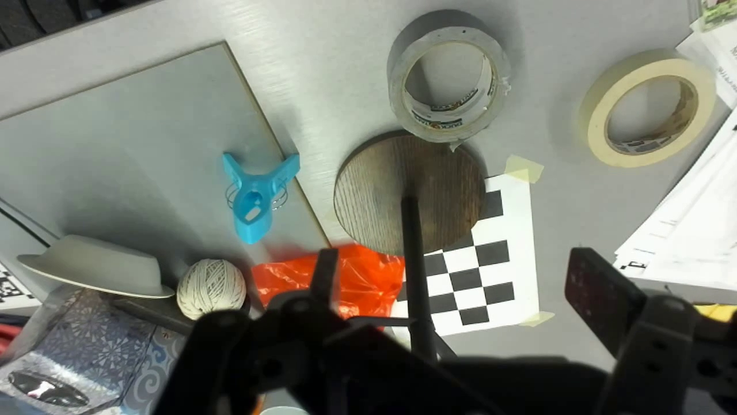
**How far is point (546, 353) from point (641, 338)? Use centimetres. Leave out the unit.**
67.1

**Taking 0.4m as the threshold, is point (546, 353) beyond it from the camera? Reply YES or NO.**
YES

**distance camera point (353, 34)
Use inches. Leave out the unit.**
14.9

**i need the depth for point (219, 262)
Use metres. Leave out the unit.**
0.530

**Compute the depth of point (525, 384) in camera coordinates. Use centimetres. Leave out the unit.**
8.8

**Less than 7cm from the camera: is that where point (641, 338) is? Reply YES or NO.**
NO

